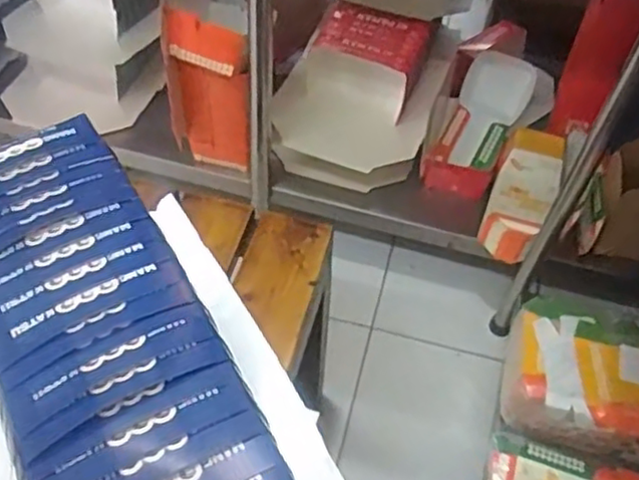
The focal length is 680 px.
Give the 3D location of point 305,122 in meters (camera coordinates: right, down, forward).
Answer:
(-0.027, -0.227, 1.306)

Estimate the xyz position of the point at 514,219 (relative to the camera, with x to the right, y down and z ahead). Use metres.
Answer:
(0.346, -0.037, 1.207)

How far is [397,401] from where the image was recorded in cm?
125.1

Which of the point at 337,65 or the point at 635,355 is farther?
the point at 337,65

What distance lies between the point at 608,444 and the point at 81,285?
797 millimetres

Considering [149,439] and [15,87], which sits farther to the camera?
[15,87]

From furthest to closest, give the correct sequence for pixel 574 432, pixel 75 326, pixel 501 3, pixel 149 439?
pixel 501 3
pixel 574 432
pixel 75 326
pixel 149 439

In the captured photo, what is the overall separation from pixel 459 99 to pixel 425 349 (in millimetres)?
495

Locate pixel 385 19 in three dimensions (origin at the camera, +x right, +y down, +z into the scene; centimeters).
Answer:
(12.2, -40.7, 125.6)

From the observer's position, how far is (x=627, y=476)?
102.4 cm

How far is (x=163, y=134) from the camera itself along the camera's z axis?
4.624 ft

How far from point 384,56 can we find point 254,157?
0.300 metres

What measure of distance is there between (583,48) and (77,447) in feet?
3.691

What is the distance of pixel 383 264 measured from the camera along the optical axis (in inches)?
55.91

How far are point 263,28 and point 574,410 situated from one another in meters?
0.732

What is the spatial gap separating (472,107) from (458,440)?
0.626m

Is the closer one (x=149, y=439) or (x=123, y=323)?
(x=149, y=439)

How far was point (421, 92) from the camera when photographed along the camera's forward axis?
126.3 centimetres

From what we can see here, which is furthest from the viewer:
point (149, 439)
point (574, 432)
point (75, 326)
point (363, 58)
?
point (363, 58)

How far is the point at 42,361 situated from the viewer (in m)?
0.564

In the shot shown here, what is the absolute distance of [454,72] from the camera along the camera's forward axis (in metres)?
1.438

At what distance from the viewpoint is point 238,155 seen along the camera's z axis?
1.315 meters

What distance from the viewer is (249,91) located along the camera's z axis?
1.169 m
